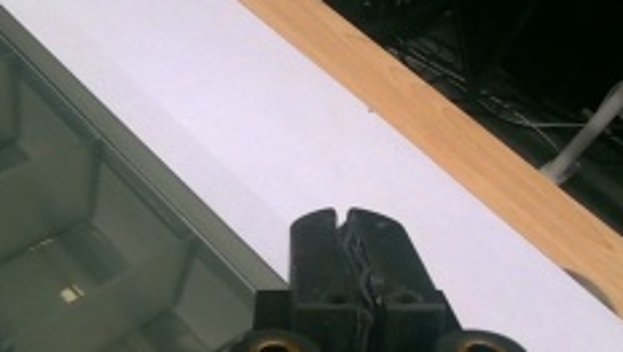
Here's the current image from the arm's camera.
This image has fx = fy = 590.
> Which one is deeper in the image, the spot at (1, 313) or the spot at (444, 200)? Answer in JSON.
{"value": "spot at (444, 200)"}
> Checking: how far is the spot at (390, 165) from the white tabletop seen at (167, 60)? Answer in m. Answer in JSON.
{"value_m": 0.128}
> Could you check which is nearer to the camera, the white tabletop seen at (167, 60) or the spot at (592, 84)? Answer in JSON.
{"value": "white tabletop seen at (167, 60)"}
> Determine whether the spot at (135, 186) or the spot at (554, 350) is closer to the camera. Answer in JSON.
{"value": "spot at (135, 186)"}
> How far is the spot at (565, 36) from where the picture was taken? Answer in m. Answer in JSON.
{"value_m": 1.707}
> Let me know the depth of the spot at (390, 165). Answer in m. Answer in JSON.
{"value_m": 0.306}
